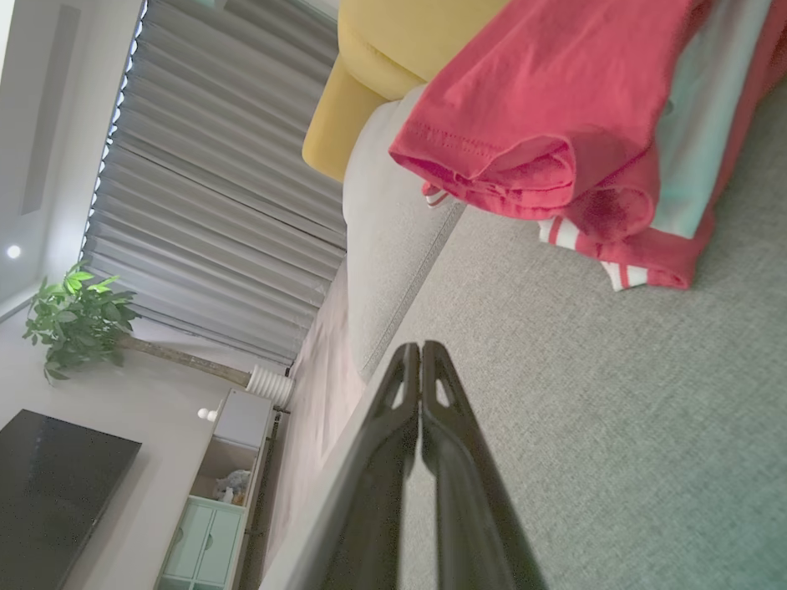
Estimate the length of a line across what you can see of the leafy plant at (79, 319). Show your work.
True span ≈ 68.2 cm
Endpoints: (68, 272), (90, 363)
Span in pixels = √((90 − 68)² + (363 − 272)²) = 94 px
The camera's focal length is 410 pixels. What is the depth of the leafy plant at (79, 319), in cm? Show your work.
Depth = focal length × true span ÷ span in pixels = 410 × 68.2 ÷ 94 = 297.5 cm
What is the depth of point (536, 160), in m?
0.159
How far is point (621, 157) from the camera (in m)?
0.124
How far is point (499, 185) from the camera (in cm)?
17.9
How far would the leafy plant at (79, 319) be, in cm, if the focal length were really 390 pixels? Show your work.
Depth = focal length × true span ÷ span in pixels = 390 × 68.2 ÷ 94 = 283.0 cm
